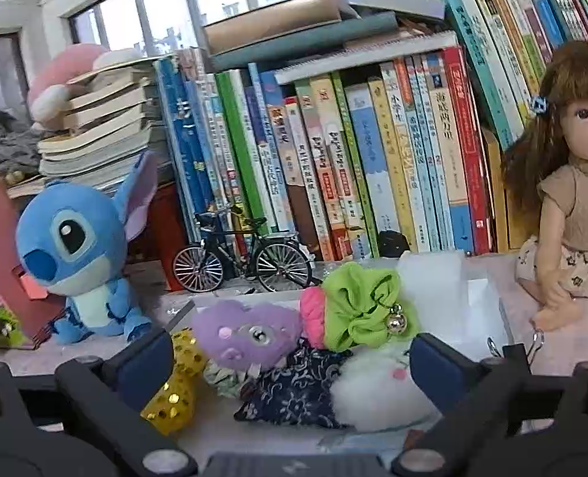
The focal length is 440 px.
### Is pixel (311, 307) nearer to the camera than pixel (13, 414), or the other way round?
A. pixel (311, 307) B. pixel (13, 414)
B.

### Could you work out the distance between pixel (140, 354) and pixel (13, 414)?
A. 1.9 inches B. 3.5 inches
A.

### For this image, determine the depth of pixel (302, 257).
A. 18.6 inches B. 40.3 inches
A.

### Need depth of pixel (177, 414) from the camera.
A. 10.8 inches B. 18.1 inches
A.

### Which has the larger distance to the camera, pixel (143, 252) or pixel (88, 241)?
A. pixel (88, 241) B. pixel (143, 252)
B.

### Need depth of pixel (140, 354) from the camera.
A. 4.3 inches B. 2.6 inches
A.

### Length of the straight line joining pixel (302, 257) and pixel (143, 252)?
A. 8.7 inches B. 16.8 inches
A.

